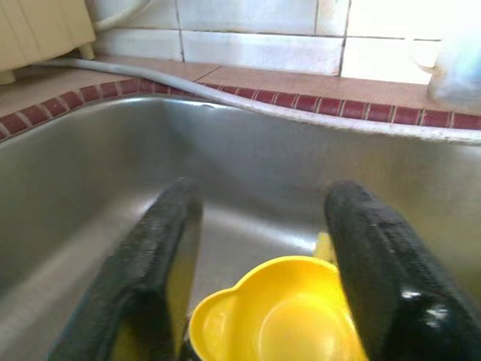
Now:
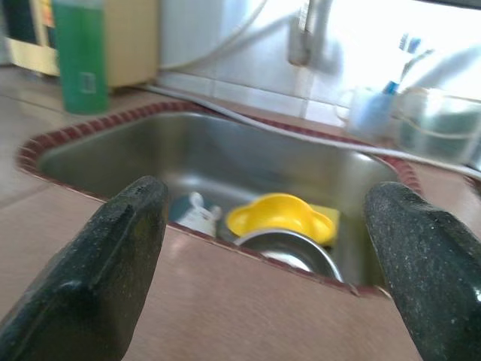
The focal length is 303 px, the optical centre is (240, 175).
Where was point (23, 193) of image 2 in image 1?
out of view
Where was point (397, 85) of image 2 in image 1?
out of view
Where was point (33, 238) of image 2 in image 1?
out of view
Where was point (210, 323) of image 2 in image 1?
out of view
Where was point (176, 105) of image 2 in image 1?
[112, 88]
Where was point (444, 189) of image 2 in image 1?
out of view
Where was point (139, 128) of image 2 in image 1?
[35, 146]
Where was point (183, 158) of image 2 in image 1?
[144, 173]
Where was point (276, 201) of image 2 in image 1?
[295, 266]
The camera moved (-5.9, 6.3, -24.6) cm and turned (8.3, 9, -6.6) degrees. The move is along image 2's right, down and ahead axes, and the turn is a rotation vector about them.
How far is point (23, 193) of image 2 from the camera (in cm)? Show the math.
Match in image 1: out of view, so can't triangulate
Depth ≈ 23.9 cm
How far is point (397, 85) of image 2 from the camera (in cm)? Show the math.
Match in image 1: out of view, so can't triangulate
Depth ≈ 44.8 cm
